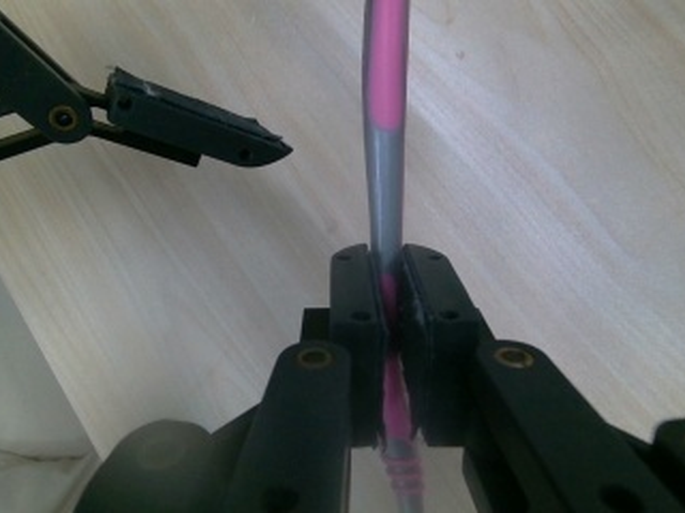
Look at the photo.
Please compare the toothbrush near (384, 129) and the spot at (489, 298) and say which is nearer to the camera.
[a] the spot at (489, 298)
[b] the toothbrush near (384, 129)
[b]
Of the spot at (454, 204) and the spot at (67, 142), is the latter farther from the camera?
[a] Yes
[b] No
[b]
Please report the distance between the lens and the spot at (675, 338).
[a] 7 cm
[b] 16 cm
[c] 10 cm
[b]
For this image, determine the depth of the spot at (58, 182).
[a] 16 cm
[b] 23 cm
[b]
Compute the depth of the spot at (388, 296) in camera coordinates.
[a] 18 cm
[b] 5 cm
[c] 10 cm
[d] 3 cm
[c]
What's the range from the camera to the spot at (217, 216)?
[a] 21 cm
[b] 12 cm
[a]
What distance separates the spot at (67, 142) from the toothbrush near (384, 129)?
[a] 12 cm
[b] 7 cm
[b]
